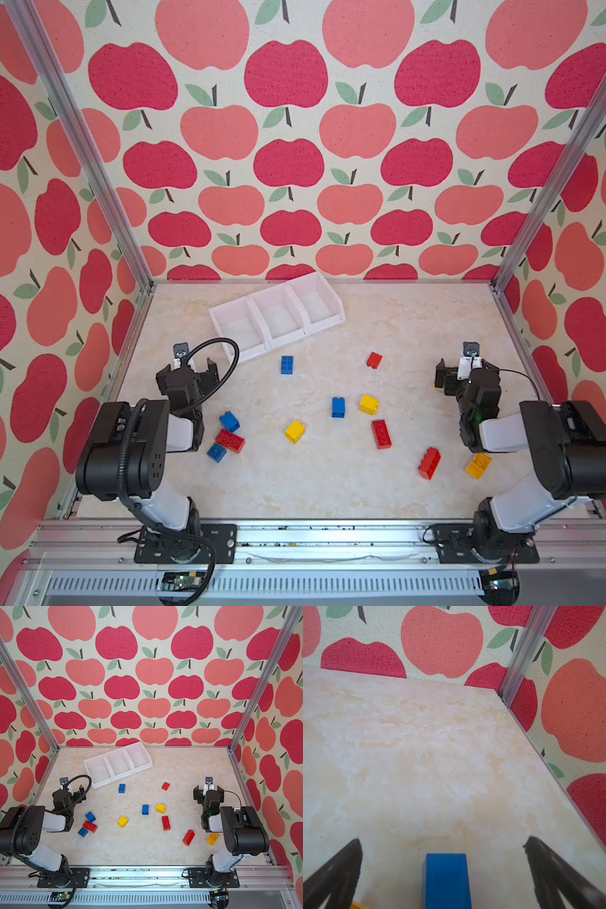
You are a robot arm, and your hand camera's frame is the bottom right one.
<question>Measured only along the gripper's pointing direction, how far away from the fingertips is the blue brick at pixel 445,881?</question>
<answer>Roughly 7 mm.</answer>
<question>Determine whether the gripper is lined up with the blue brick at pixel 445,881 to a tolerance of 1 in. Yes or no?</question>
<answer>No.</answer>
